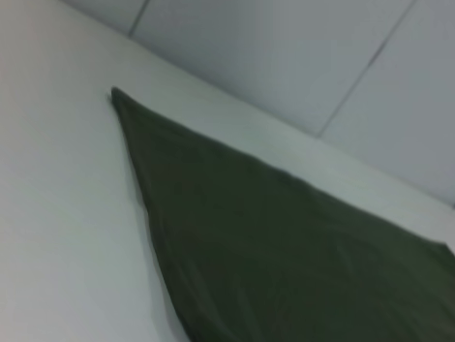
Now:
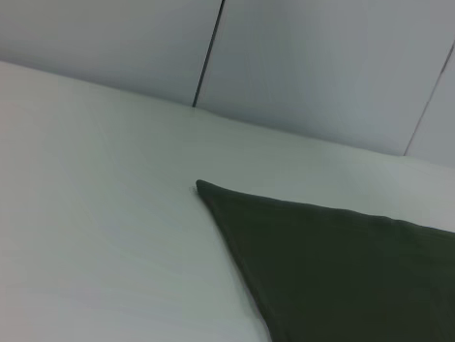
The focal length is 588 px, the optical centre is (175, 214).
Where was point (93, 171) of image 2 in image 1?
[6, 49]
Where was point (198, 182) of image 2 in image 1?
[114, 90]
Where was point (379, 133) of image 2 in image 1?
[300, 110]
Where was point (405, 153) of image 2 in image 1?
[319, 135]
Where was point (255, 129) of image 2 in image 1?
[184, 74]
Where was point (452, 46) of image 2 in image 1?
[384, 42]
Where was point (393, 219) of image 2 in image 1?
[294, 176]
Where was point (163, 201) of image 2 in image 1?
[73, 94]
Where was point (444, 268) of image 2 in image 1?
[329, 223]
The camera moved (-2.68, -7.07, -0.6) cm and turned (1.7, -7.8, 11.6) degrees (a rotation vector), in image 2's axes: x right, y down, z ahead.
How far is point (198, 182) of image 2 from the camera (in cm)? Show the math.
Same point in image 1: (114, 90)
Lens distortion: small
Corrected for the turn = (114, 90) rotated by (-1.7, 7.8, -11.6) degrees = (172, 115)
Shift in y = 115 - 182 = -67 px
Pixels from centre = 115 - 214 = -99 px
Depth = (focal length · move down - pixels from centre · move ahead) / shift = (588 · (-7.07) - (-99) · (-0.6)) / (-67) = (-4157.16 - 59.4) / (-67) = -4216.56 / (-67) = 62.9 cm
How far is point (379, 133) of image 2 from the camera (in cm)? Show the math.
Same point in image 1: (300, 110)
Lens distortion: small
Corrected for the turn = (300, 110) rotated by (-1.7, 7.8, -11.6) degrees = (362, 92)
Shift in y = 92 - 133 = -41 px
Pixels from centre = 92 - 214 = -122 px
Depth = (focal length · move down - pixels from centre · move ahead) / shift = (588 · (-7.07) - (-122) · (-0.6)) / (-41) = (-4157.16 - 73.2) / (-41) = -4230.36 / (-41) = 103.2 cm
